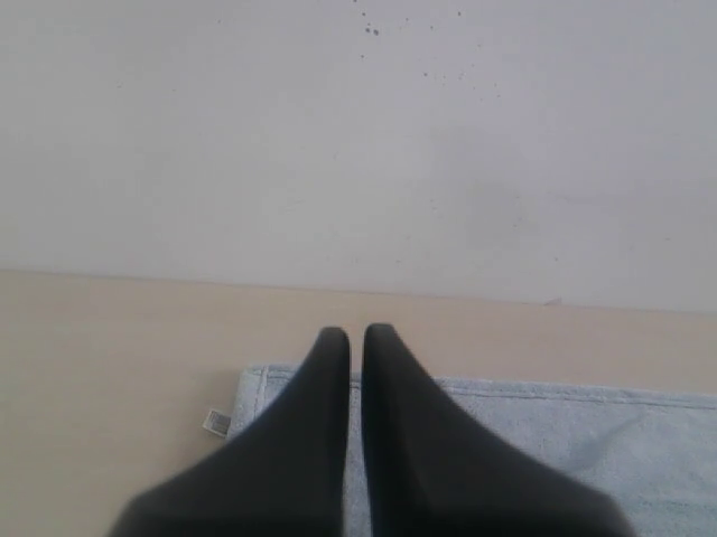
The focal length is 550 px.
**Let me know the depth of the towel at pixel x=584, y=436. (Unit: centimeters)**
About 47.4 centimeters.

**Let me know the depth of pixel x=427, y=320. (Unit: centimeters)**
About 66.6 centimeters.

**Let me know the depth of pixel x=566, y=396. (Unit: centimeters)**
About 52.9 centimeters.

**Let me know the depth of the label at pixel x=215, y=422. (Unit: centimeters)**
About 45.6 centimeters.

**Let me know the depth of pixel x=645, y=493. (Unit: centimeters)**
About 41.6 centimeters.

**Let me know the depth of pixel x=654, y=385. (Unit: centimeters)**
About 56.7 centimeters.

